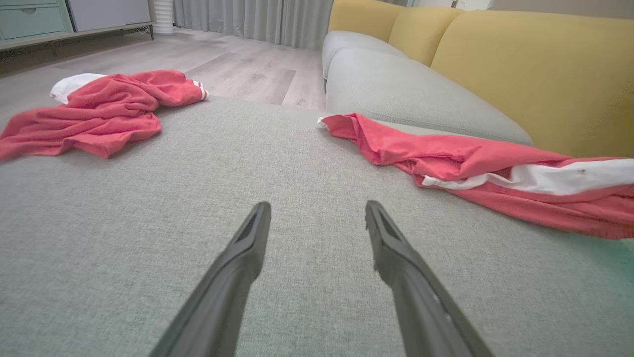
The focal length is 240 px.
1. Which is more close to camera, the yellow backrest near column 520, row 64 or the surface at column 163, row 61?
The nearer one is the yellow backrest near column 520, row 64.
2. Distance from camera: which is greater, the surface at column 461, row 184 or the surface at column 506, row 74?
It would be the surface at column 506, row 74.
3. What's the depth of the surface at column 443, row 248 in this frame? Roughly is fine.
0.21 m.
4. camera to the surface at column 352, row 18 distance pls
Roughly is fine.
Roughly 2.40 m.
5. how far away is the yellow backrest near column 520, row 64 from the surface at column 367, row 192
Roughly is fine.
Approximately 0.97 m.
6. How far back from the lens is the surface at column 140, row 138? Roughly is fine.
0.27 m, roughly.
